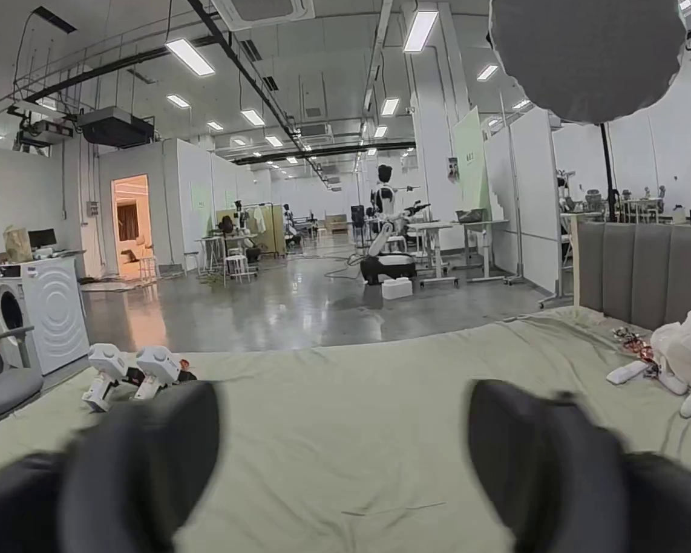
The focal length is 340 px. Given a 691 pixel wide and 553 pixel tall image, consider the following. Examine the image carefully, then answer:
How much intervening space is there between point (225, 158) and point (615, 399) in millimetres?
8635

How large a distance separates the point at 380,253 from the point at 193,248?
4339 mm

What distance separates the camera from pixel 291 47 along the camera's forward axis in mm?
6475

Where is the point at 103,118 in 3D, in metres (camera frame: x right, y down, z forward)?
(-4.654, -2.857, 4.968)

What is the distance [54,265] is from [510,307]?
12.395 ft

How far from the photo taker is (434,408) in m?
0.777

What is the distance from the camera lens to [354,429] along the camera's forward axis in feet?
2.404

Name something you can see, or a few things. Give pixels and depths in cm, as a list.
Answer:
- green bed (325, 475): 58.2 cm

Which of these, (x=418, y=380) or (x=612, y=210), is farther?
(x=612, y=210)

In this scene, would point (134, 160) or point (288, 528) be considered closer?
point (288, 528)

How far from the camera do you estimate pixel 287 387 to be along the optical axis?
95.8cm

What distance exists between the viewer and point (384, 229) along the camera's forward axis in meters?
4.349

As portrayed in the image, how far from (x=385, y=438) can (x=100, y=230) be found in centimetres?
814.4

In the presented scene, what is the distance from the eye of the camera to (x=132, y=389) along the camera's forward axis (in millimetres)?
939

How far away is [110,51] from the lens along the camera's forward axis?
4.855 m

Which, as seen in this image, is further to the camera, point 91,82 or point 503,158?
point 91,82

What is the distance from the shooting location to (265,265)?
22.758 ft

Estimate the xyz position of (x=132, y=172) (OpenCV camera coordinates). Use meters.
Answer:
(-4.768, -2.190, 6.426)
